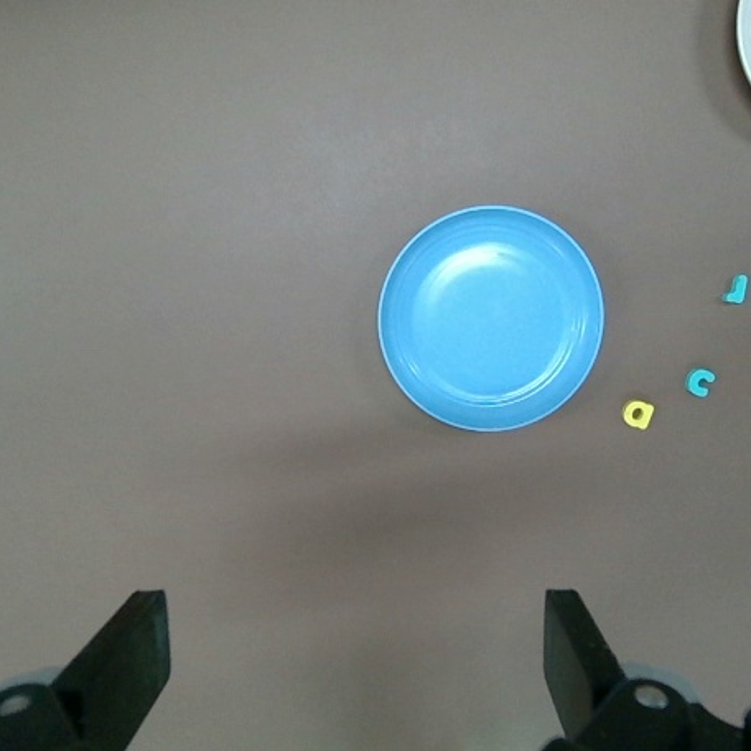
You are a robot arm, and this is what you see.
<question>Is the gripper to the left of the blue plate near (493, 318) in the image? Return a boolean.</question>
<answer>True</answer>
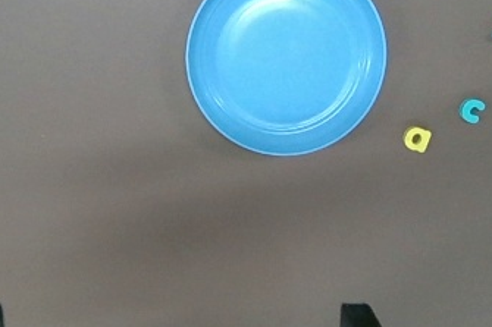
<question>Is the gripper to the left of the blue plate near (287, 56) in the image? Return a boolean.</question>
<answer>True</answer>
